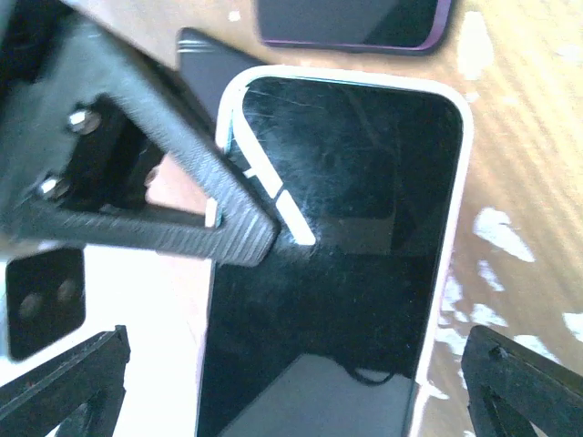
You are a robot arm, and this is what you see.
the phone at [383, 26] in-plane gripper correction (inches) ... right: 2.0 and up: 3.4
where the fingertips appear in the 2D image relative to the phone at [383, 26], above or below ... below
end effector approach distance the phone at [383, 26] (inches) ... 6.1
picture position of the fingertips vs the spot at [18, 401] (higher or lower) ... higher
